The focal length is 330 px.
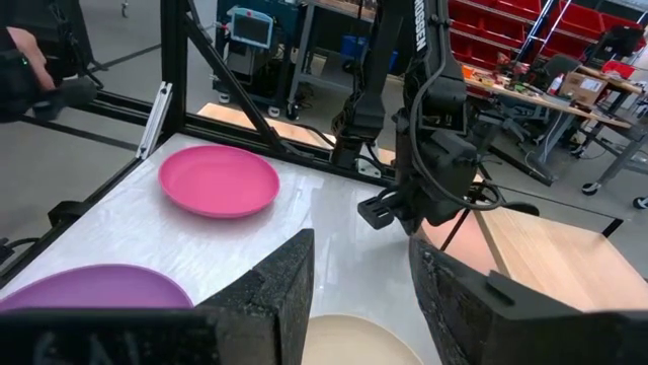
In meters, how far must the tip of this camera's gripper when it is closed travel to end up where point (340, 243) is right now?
0.421

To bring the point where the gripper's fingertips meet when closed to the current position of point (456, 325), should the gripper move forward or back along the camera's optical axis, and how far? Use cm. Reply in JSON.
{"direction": "back", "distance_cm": 3.6}

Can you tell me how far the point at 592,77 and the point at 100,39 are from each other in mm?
4468

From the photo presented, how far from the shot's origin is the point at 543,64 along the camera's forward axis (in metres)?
3.125

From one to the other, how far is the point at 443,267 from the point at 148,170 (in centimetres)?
56.7

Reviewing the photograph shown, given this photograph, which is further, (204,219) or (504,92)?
(504,92)

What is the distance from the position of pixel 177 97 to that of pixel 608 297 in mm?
704

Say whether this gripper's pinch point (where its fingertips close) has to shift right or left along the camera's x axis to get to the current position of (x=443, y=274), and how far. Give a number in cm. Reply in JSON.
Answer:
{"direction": "right", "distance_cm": 1.8}

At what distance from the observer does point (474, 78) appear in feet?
8.682

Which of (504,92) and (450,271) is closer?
(450,271)

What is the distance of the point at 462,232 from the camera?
630 mm

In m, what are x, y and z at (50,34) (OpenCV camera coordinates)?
(-0.462, -0.250, 0.548)

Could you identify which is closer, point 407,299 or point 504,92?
point 407,299

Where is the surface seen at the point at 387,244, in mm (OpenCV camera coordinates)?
(105, 102, 550)

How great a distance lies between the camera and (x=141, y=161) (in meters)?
0.563

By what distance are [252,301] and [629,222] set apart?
143.87 inches

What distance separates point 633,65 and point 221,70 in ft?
13.852

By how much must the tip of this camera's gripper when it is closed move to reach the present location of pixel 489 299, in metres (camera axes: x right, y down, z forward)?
(0.021, 0.003, -0.047)

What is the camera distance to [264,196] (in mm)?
549

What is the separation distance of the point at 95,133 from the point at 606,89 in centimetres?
423.1

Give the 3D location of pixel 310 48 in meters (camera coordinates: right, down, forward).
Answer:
(-0.114, -1.073, 2.596)

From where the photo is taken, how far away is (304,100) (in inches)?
120.32

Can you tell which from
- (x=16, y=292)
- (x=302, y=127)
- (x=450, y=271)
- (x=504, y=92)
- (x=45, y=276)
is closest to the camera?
(x=450, y=271)

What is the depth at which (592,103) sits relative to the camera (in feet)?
9.304

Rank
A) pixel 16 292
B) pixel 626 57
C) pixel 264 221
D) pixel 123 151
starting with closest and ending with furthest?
pixel 16 292, pixel 264 221, pixel 123 151, pixel 626 57

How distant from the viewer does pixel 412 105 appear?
16.31 inches

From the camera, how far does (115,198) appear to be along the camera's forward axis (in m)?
0.475
